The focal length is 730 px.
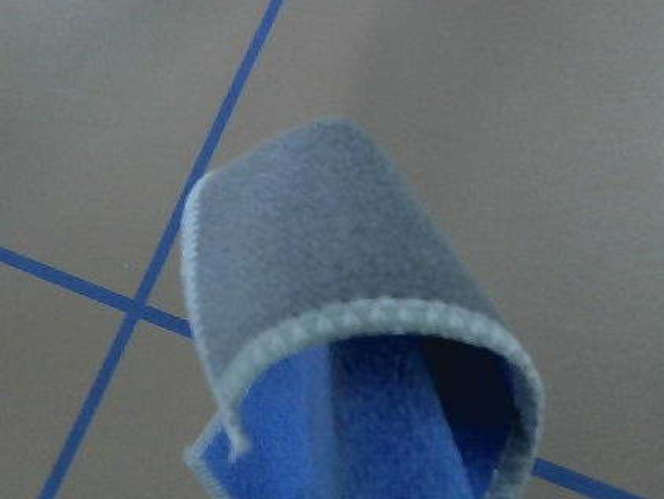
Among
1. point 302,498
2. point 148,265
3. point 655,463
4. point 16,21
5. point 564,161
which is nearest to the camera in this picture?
point 302,498

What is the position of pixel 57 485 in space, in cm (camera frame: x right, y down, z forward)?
(-17.4, 14.9, 47.0)

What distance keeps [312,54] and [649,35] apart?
0.232 m

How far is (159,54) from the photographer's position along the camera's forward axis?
0.563 meters

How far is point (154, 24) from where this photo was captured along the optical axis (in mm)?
573

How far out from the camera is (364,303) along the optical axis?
0.131 metres

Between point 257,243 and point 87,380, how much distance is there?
15.09 inches

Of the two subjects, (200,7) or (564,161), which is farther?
(200,7)

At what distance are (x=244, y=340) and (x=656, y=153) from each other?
0.397m

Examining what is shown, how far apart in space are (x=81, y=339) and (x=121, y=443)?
0.078m

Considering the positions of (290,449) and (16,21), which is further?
(16,21)

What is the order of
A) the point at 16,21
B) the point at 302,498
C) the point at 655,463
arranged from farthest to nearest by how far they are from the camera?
1. the point at 16,21
2. the point at 655,463
3. the point at 302,498

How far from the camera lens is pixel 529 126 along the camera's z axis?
477 millimetres

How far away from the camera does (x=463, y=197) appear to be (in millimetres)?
472

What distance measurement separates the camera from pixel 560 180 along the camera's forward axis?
1.513ft

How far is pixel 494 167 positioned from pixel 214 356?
0.370m

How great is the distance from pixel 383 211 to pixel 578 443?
0.312m

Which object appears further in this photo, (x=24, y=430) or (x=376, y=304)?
(x=24, y=430)

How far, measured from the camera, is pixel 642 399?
0.412 meters

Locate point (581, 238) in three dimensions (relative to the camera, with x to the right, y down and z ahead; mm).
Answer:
(153, -7, 447)

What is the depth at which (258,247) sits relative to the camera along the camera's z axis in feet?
0.475

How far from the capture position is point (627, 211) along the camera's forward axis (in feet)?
1.464

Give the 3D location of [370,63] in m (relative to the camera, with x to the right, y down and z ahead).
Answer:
(0.028, -0.134, 0.519)
